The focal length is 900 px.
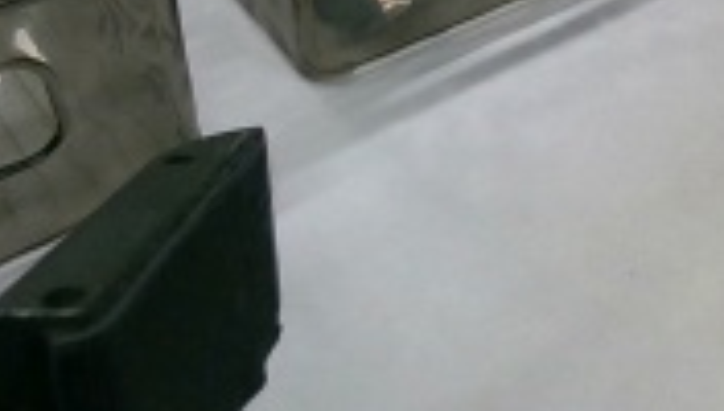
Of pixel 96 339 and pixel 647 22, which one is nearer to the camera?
pixel 96 339

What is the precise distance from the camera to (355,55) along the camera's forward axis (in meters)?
0.278

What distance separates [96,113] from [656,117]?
0.525ft

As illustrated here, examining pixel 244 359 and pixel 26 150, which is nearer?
pixel 244 359

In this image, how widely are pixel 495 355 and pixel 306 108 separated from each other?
0.098m

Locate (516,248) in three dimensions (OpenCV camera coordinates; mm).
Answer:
(42, 12, 240)

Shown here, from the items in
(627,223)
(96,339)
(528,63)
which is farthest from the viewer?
(528,63)

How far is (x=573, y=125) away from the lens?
269mm

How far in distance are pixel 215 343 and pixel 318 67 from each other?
197mm

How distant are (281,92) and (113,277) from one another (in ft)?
0.690

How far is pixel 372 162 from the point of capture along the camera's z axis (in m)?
0.261

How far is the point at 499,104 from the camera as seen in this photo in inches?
10.80

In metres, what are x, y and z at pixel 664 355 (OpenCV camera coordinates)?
(0.076, 0.038, 0.218)

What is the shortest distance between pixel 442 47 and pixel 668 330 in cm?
12.1

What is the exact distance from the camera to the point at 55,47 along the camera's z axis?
0.664ft

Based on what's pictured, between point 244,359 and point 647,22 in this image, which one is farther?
point 647,22

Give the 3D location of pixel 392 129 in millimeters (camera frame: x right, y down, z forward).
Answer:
(10, -23, 269)

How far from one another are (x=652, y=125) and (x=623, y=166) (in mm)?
21

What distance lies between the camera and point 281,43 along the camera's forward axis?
11.18 inches

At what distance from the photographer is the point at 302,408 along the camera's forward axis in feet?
0.706

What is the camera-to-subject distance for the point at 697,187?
252 millimetres

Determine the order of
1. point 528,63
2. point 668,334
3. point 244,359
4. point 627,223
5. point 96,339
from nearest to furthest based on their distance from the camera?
point 96,339 < point 244,359 < point 668,334 < point 627,223 < point 528,63

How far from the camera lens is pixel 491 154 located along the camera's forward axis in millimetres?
262
